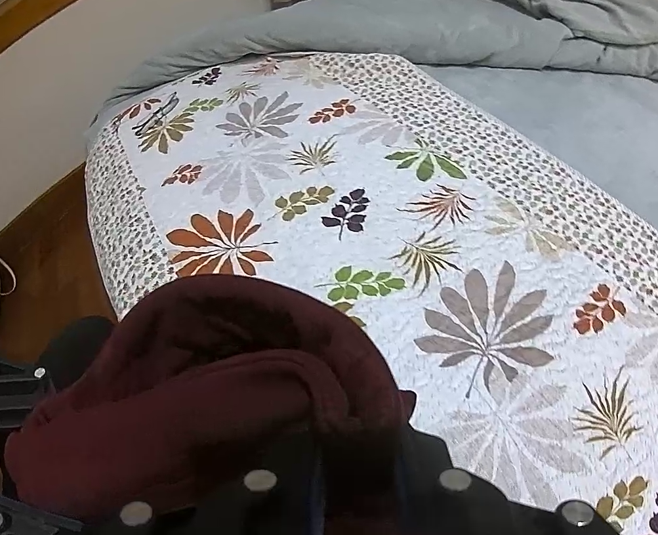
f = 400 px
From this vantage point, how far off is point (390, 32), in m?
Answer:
0.818 m
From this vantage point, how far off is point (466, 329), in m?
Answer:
0.463 m
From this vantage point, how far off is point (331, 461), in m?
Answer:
0.089 m
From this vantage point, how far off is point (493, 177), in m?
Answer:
0.625 m
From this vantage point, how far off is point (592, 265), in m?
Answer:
0.485 m
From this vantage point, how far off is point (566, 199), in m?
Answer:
0.569 m
